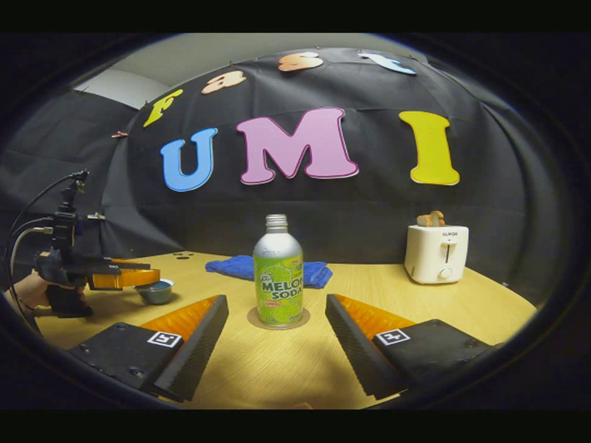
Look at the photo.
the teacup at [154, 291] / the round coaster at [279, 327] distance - 237 millimetres
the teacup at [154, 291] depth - 240 millimetres
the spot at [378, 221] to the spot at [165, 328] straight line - 563 millimetres
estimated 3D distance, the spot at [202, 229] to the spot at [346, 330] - 720 millimetres
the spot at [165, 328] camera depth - 68 millimetres
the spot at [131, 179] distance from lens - 593 millimetres
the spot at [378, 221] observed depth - 522 millimetres
